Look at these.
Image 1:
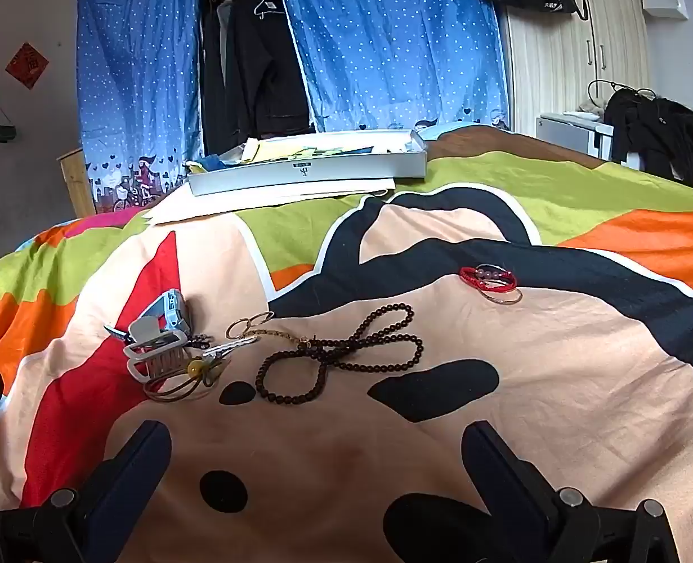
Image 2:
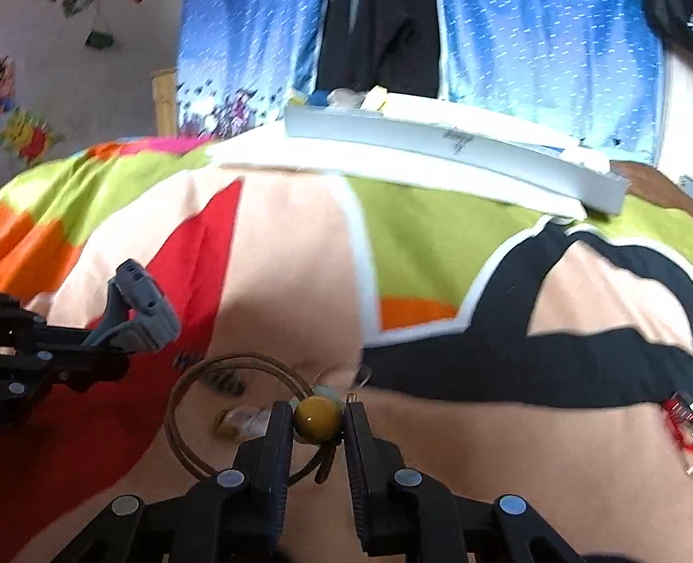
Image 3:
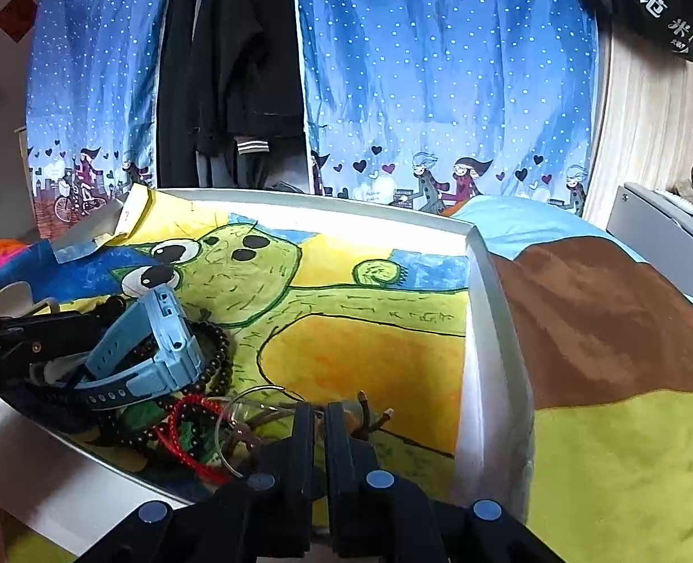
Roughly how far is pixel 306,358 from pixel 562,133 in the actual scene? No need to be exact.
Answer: 70 centimeters
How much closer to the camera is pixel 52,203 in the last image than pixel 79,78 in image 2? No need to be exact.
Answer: 53 centimeters
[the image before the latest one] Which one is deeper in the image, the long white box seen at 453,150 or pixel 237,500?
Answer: the long white box seen at 453,150
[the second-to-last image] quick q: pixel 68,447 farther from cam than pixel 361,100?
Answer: no
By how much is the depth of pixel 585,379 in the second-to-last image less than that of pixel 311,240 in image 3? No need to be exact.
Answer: 13 centimeters
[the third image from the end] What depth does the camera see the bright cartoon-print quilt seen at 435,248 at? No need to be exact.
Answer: 35 centimeters
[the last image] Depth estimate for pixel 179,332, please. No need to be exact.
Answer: 14 centimeters
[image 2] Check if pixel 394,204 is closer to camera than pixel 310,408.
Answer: no
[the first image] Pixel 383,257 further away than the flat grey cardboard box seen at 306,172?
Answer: no
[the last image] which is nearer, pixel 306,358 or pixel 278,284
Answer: pixel 306,358
